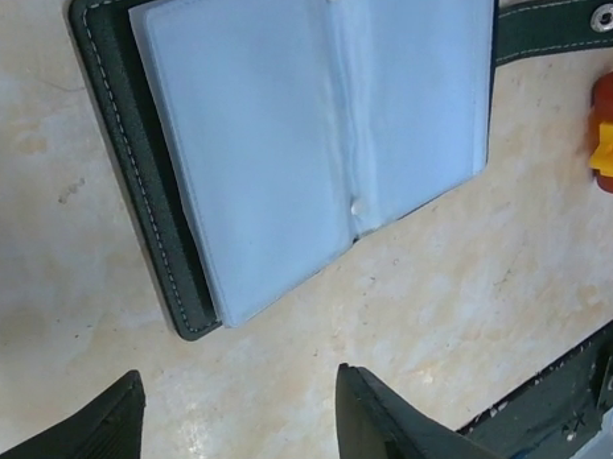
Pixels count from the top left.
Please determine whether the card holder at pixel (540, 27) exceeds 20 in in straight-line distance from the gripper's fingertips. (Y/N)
N
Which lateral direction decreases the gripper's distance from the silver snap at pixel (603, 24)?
Right
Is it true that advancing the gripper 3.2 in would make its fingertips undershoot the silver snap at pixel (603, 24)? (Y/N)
Y
